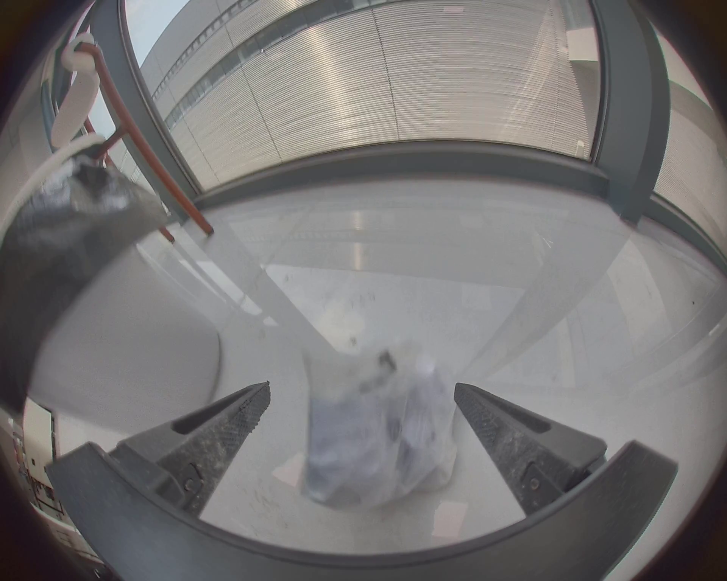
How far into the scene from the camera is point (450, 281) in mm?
179

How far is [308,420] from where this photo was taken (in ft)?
0.423

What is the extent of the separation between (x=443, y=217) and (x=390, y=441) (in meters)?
0.268

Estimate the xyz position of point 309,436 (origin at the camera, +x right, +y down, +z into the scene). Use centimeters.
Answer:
(-3.8, 10.7, 12.1)

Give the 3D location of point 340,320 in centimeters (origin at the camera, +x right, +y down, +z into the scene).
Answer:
(-1.9, 2.7, 18.0)

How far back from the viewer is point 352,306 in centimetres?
18.8

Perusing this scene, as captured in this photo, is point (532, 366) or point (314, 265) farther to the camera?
point (314, 265)

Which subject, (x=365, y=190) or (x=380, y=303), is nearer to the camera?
(x=380, y=303)

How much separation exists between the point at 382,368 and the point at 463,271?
122 millimetres

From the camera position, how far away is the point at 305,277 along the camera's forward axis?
229 mm

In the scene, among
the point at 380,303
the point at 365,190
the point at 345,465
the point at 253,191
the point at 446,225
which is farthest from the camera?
the point at 253,191

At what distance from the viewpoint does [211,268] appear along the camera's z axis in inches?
12.25

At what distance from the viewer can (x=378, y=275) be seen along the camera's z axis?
20.5cm

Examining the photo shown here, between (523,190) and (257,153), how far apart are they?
2.355ft

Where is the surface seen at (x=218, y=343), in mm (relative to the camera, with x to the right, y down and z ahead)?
(-165, 60, 193)

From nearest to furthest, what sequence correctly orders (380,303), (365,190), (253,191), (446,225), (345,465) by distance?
(345,465)
(380,303)
(446,225)
(365,190)
(253,191)

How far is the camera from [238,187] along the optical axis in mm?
529

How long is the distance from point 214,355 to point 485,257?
1.060 feet

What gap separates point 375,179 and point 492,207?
9.29 inches

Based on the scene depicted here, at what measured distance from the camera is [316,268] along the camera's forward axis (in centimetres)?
23.5

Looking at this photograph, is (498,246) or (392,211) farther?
(392,211)

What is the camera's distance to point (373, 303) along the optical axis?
18.4 cm

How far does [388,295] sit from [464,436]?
13.3cm
